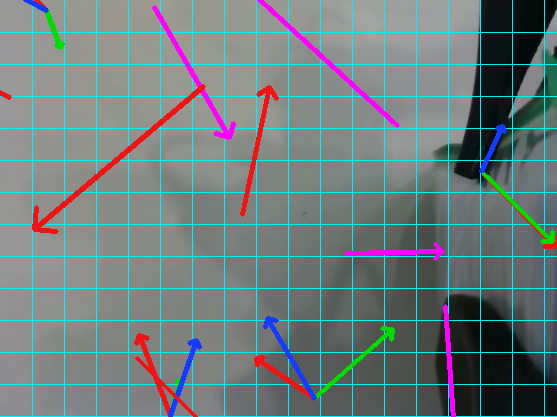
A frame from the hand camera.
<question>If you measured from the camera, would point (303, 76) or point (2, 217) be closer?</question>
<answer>point (2, 217)</answer>
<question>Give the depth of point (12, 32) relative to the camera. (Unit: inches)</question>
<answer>about 13 inches</answer>
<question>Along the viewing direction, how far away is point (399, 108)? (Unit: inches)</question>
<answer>about 14 inches</answer>
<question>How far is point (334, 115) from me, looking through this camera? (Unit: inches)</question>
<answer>about 13 inches</answer>
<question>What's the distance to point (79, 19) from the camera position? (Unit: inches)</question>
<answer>about 13 inches</answer>
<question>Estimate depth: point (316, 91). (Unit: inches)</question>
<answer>about 14 inches</answer>
